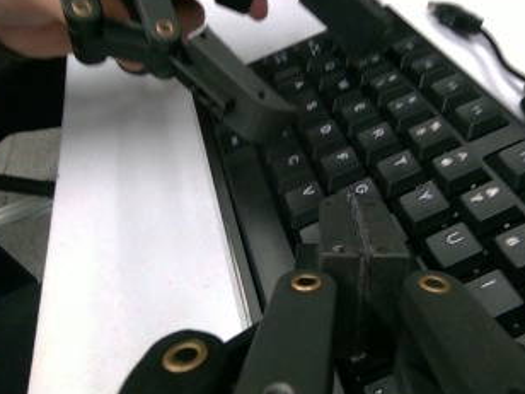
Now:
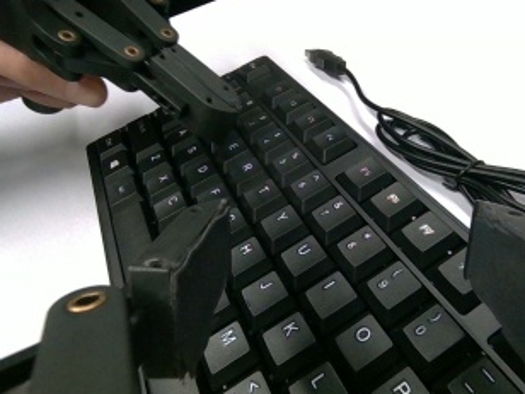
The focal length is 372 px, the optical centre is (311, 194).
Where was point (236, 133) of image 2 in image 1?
[360, 93]
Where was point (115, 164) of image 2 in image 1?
hidden
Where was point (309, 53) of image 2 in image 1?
[434, 6]
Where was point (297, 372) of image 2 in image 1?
hidden
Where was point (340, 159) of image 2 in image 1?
[488, 136]
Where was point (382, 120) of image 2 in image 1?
out of view
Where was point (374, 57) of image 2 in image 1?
[512, 16]
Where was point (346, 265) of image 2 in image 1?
[506, 263]
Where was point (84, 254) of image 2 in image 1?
[192, 203]
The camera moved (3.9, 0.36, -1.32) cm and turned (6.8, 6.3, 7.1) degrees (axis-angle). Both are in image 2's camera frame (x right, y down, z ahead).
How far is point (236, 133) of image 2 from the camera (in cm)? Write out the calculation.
Match in image 1: (360, 93)
Lens distortion: small
With the camera's turn undone = (360, 93) rotated by (-6.8, -6.3, -7.1) degrees = (308, 137)
Shift in x = 308 - 236 = 72 px
Pixels from centre = 308 - 311 = -3 px
Depth = (focal length * move right - pixels from centre * move ahead) / shift = (372 * 3.9 - (-3) * (-1.32)) / 72 = (1450.8 - 3.96) / 72 = 1446.84 / 72 = 20.1 cm
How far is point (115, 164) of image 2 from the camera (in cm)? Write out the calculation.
Match in image 1: hidden, so can't triangulate
Depth by eye ~ 20.3 cm
